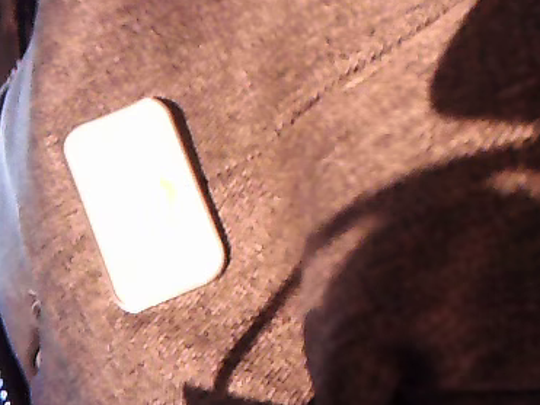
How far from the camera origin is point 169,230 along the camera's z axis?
15.9 centimetres

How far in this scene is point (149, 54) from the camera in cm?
16.7

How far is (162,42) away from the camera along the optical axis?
16.7 cm

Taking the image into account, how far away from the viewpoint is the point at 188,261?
6.16 inches

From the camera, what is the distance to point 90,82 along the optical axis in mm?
168

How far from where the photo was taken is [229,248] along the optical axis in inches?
6.08
